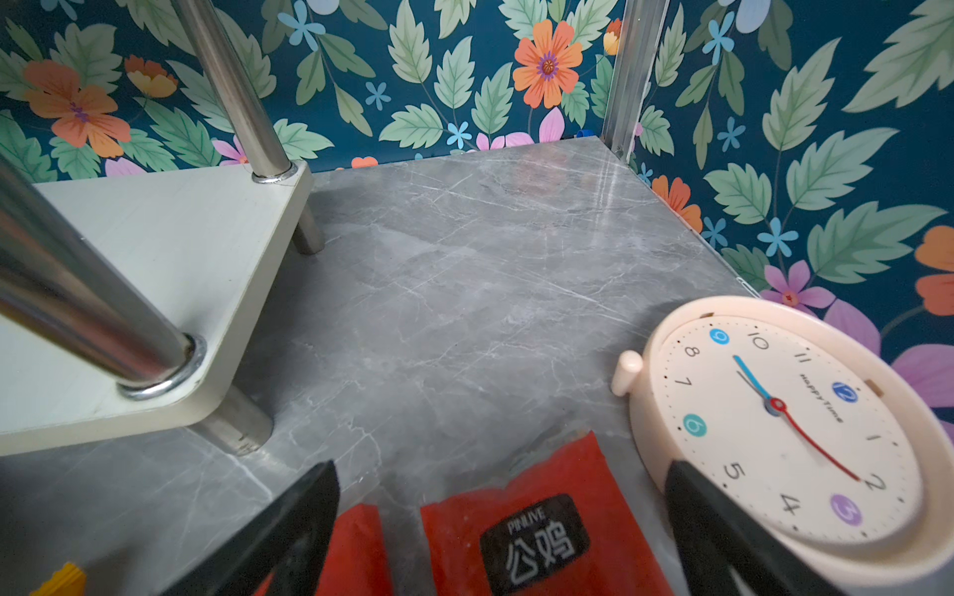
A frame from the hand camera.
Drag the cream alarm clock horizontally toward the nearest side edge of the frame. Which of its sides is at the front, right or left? right
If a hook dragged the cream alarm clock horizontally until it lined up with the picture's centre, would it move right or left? left
